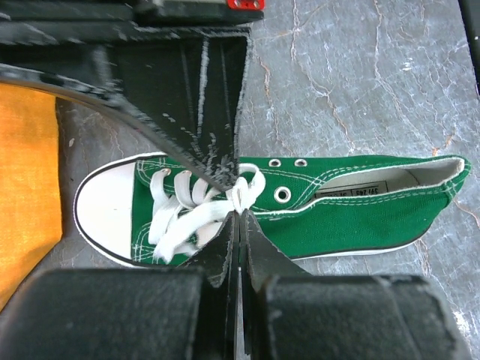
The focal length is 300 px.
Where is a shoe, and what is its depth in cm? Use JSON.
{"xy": [144, 211], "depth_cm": 20.2}
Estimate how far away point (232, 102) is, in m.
0.14
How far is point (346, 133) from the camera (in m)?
0.24
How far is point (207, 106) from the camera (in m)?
0.14
